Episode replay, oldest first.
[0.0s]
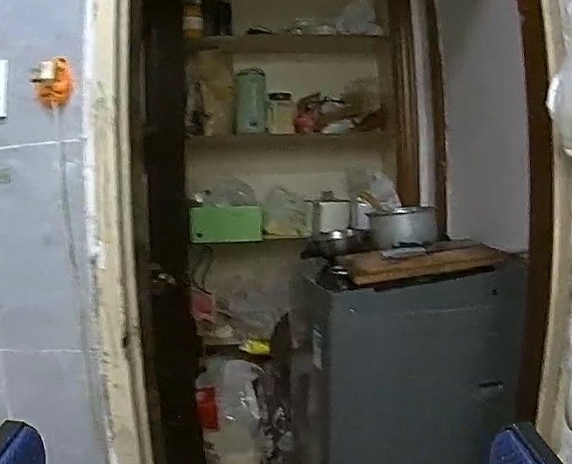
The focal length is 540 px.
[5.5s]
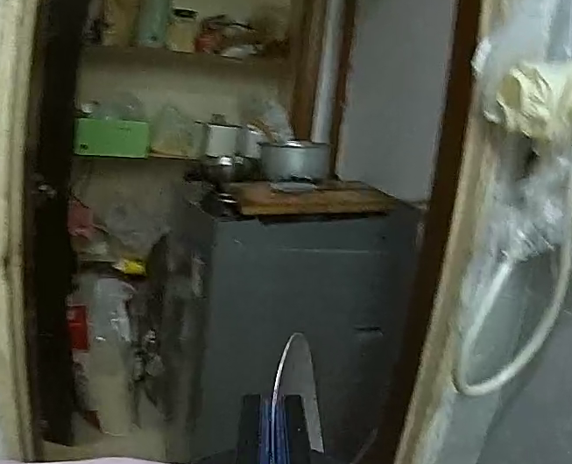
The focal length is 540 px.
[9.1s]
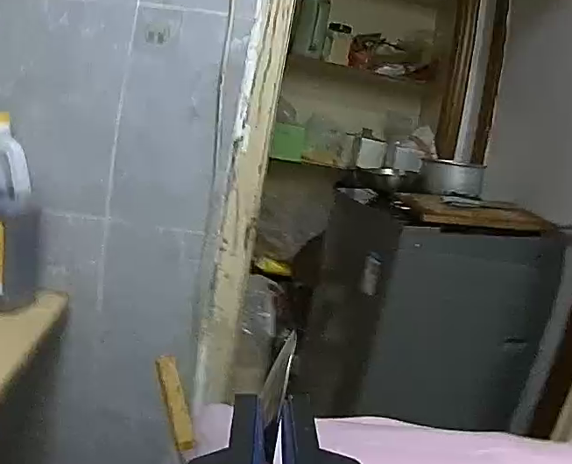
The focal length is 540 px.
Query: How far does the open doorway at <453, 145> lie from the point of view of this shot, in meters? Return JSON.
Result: {"estimate_m": 1.99}
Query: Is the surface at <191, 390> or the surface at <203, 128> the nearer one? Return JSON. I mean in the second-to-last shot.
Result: {"estimate": "surface at <191, 390>"}
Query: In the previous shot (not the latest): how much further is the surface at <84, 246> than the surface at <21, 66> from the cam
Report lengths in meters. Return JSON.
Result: {"estimate_m": 1.14}
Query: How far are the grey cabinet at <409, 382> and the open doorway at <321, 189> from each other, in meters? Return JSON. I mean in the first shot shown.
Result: {"estimate_m": 1.09}
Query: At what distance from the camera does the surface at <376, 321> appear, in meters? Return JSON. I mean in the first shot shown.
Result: {"estimate_m": 1.12}
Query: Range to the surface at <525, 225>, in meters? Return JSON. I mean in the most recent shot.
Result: {"estimate_m": 1.25}
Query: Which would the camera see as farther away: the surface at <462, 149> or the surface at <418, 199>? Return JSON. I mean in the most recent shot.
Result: {"estimate": "surface at <462, 149>"}
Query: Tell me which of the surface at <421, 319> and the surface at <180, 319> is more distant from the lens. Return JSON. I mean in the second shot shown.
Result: {"estimate": "surface at <180, 319>"}
